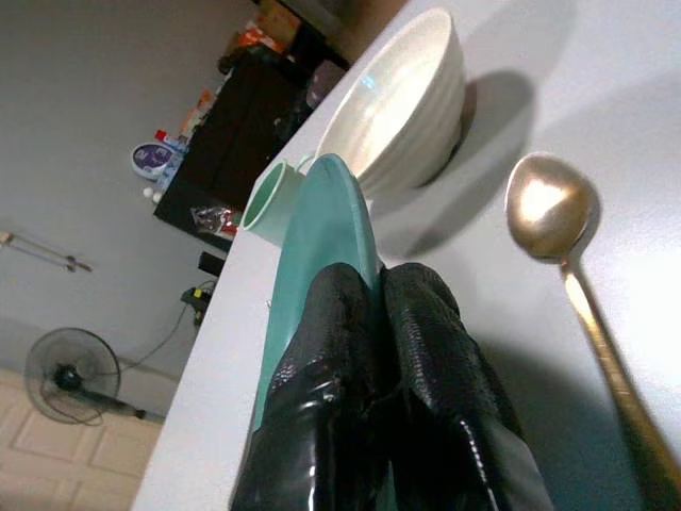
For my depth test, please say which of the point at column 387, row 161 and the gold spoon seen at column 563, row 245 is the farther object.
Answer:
point at column 387, row 161
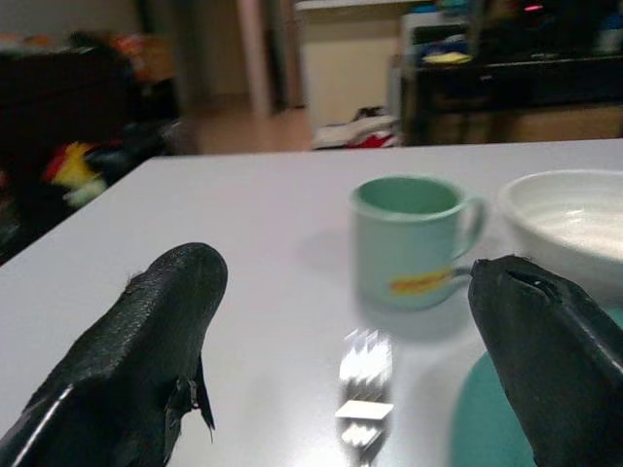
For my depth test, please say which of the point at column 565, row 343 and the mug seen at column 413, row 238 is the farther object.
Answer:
mug seen at column 413, row 238
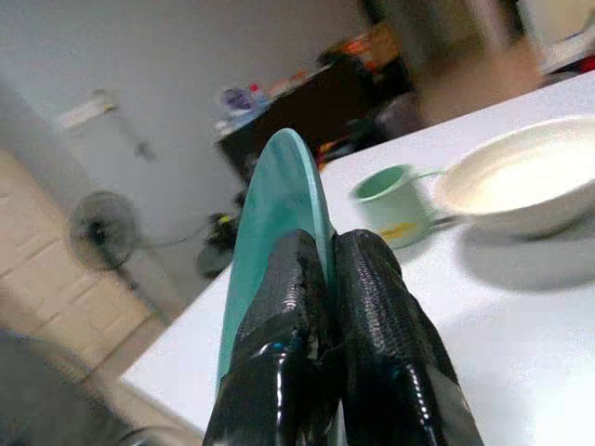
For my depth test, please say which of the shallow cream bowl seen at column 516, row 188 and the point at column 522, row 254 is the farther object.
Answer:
shallow cream bowl seen at column 516, row 188
